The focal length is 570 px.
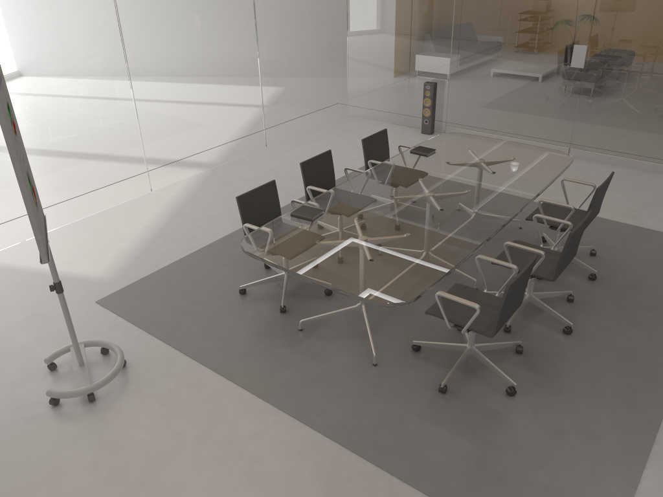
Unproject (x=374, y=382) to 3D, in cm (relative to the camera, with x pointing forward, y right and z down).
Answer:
(363, 27, 85)

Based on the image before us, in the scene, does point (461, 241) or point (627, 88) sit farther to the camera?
point (627, 88)

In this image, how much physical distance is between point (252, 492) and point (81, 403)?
1.32 meters

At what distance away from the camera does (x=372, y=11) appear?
8.06 meters

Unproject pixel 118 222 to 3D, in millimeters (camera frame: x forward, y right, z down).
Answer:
(5798, -2148, -258)

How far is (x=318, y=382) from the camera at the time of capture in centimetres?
364

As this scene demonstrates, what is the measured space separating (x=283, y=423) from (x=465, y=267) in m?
2.23

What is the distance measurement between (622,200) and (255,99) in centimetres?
447

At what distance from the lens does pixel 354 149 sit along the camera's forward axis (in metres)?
7.59

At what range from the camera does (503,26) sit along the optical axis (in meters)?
7.02

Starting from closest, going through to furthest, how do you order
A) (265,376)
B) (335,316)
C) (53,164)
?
(265,376) < (335,316) < (53,164)

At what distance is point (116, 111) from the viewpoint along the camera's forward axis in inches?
232

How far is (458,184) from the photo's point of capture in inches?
181

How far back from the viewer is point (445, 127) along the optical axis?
26.5 ft

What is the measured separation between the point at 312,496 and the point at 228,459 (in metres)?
0.53

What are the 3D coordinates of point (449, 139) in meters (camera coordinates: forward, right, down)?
(5.58, 1.14, -1.06)

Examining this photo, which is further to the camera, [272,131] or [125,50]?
[272,131]

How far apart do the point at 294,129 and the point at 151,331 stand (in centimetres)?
465

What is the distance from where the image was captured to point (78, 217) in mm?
5864

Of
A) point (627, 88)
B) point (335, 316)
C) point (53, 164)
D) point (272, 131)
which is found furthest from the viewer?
point (272, 131)

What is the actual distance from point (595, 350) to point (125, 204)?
188 inches

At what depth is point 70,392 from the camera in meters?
3.47

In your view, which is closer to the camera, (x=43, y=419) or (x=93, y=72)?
(x=43, y=419)
